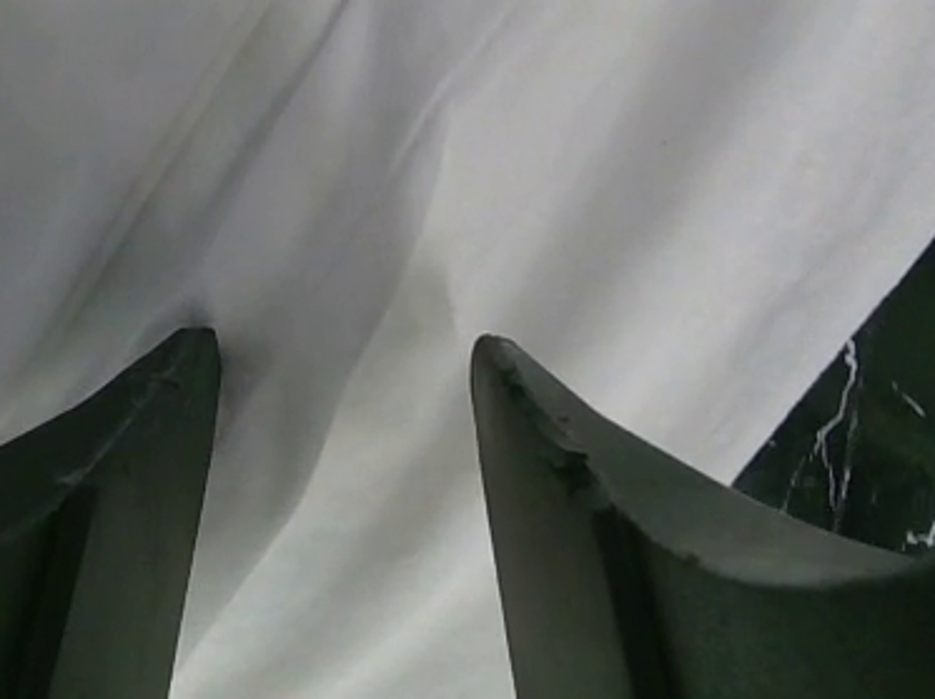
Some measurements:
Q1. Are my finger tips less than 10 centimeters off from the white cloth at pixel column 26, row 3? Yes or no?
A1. yes

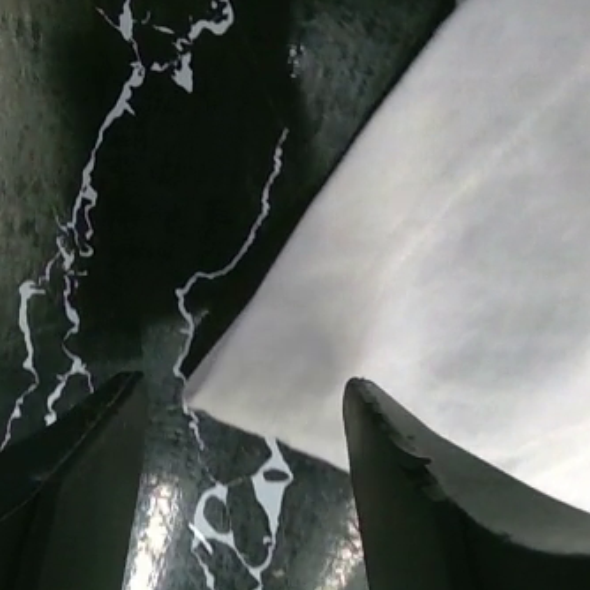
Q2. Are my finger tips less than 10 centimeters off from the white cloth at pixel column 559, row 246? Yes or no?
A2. yes

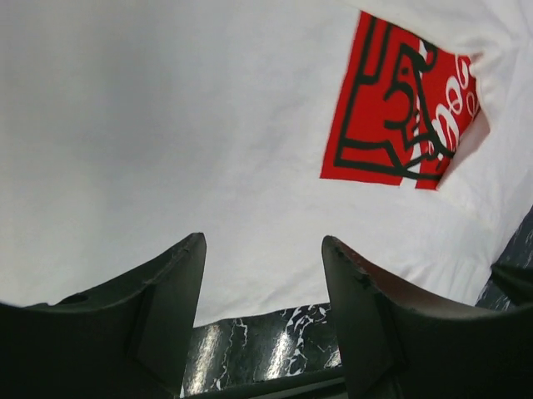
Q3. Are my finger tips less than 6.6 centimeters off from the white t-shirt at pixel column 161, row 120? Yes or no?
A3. no

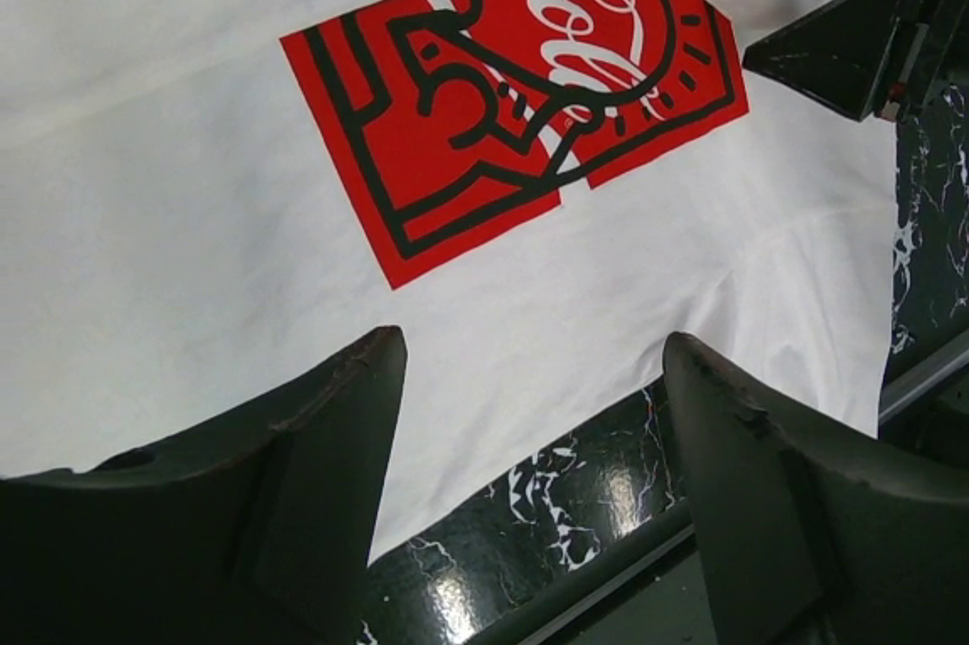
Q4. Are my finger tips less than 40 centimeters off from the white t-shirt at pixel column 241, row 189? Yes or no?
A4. yes

